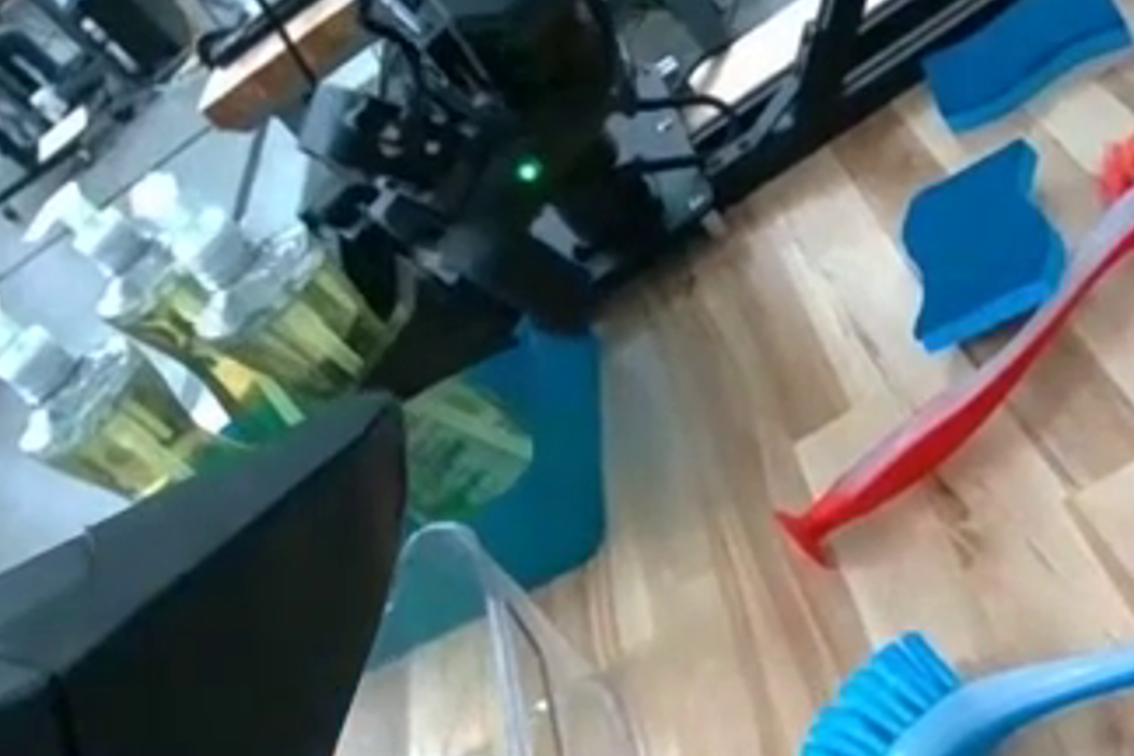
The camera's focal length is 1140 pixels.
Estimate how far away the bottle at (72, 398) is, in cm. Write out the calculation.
True size ≈ 6.4 cm
Endpoints: (22, 449), (129, 343)
Size in pixels = sqrt((129 - 22)^2 + (449 - 343)^2) = 151 px
Distance = focal length * true size / size in pixels = 1140 * 6.4 / 151 = 48.3 cm
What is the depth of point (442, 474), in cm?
52.4
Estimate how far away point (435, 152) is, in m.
0.49
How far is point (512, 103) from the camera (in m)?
0.50
